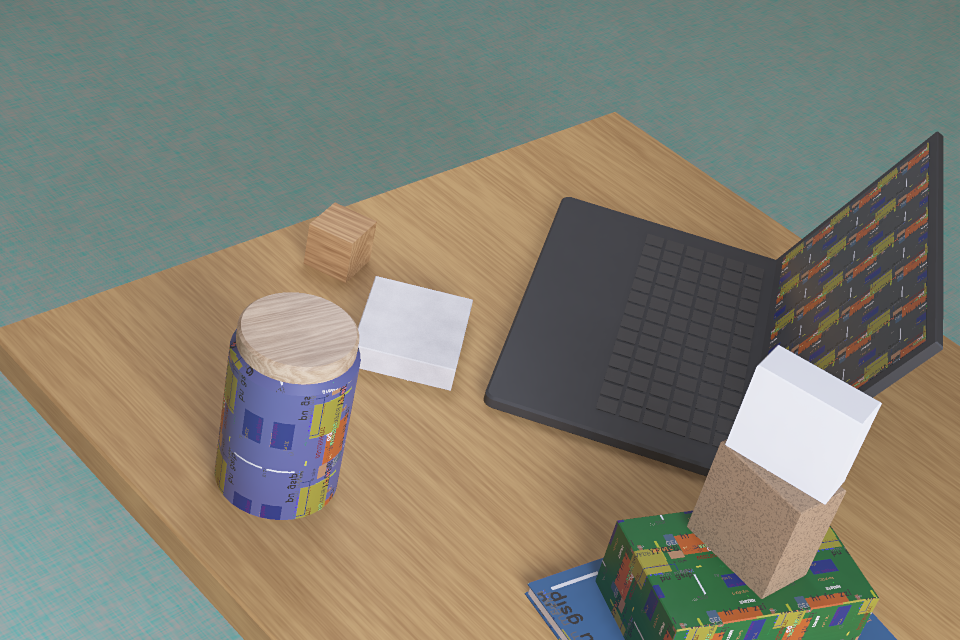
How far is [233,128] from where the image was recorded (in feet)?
8.34

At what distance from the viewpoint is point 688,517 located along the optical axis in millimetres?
1022

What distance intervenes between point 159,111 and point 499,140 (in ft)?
1.94

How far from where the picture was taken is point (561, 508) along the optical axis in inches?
43.69

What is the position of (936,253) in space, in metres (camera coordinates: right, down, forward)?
(0.343, -0.050, 1.138)

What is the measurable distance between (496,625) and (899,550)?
0.34 meters

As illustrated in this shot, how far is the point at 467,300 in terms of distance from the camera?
124.6 cm

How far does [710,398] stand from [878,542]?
0.572ft

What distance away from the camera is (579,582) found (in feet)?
3.42

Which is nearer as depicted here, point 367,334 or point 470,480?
point 470,480

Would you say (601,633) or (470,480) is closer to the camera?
(601,633)

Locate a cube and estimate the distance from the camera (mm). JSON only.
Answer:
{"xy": [339, 242], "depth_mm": 1249}

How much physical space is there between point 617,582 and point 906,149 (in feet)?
6.99

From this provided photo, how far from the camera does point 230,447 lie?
3.337 ft

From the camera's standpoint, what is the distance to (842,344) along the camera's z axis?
1165 millimetres

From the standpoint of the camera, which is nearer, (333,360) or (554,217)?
(333,360)

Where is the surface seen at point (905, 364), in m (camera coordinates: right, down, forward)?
(0.299, 0.031, 1.063)

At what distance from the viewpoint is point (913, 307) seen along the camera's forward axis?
1.11 meters
